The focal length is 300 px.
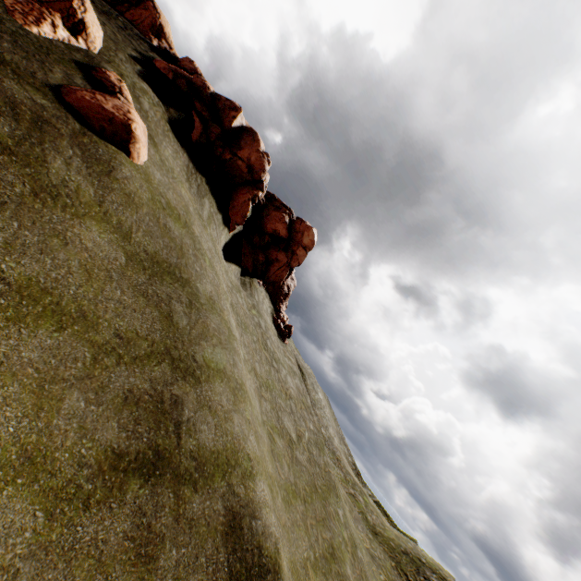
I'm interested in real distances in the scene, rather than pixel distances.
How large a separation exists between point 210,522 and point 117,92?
16099mm

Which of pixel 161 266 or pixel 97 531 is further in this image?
pixel 161 266

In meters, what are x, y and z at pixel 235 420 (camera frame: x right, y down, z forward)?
(-2.18, 5.09, 11.55)

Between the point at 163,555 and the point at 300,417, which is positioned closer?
the point at 163,555

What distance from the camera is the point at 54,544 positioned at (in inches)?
218

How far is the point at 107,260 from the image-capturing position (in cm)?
916

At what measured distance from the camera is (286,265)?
1217 inches

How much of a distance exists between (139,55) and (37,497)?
862 inches

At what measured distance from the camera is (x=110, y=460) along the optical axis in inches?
279

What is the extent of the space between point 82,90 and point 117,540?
13.9m

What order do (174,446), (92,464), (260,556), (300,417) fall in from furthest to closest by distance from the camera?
(300,417)
(260,556)
(174,446)
(92,464)

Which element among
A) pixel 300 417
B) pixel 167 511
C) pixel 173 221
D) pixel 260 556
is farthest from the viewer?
pixel 300 417

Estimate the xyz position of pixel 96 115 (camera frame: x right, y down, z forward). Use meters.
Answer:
(-6.82, -6.13, 10.37)

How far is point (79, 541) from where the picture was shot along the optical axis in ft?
19.3

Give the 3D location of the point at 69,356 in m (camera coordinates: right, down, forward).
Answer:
(-5.40, 1.60, 7.22)

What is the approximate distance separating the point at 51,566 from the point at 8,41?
14.3 meters

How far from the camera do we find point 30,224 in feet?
23.9

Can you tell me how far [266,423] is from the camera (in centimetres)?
1740

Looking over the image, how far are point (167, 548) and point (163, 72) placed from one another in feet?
77.2

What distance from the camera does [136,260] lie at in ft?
33.8

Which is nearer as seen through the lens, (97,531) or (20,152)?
(97,531)

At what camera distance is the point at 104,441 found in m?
7.18

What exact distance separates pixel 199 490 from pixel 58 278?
7097 mm
